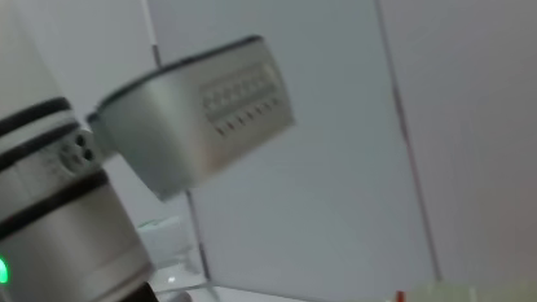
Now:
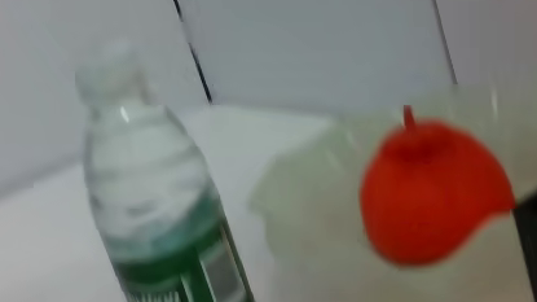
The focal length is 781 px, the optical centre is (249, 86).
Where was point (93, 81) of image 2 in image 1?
[150, 249]
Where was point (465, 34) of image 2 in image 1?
[447, 236]
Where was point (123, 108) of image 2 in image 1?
[171, 270]
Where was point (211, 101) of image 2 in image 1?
[209, 287]
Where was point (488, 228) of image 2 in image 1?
out of view
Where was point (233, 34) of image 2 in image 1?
[237, 223]
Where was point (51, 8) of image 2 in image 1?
hidden
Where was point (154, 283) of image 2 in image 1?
out of view
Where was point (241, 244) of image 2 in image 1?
out of view
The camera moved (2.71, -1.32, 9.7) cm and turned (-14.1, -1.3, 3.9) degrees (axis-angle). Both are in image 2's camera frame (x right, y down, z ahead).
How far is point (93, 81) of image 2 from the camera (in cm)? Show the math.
In image 1: (150, 249)
Lens distortion: small
With the camera's turn undone = (150, 249) rotated by (14.1, 1.3, -3.9) degrees = (175, 60)
Parallax in x = 175 − 93 = 82 px
Pixels from centre = 175 − 249 = -74 px
Depth = (focal length × move right − pixels from centre × move ahead) ÷ parallax = (781 × 2.71 − (-74) × 9.7) ÷ 82 = (2116.51 − (-717.8)) ÷ 82 = 2834.31 ÷ 82 = 34.6 cm
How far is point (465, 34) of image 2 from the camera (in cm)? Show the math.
In image 1: (447, 236)
Lens distortion: small
With the camera's turn undone = (447, 236) rotated by (14.1, 1.3, -3.9) degrees = (466, 28)
Parallax in y = 28 − 34 = -6 px, too small to triangulate
Depth ≈ 57.4 cm
